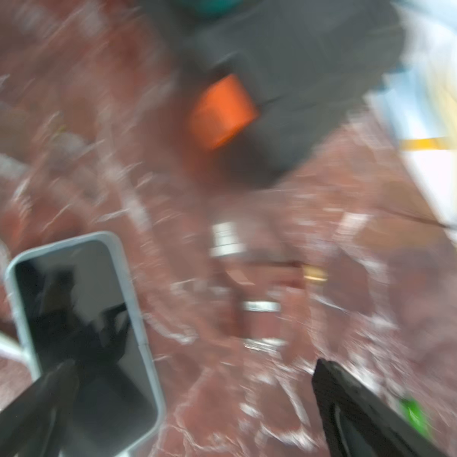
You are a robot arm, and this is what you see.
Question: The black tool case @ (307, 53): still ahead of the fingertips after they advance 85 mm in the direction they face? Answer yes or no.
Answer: yes

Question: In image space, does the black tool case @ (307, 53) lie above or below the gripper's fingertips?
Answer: above

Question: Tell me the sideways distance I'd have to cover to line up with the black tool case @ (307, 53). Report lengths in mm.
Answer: right 102 mm

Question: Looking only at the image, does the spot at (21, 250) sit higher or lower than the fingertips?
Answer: higher

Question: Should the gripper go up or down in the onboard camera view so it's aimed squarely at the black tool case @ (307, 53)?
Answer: up

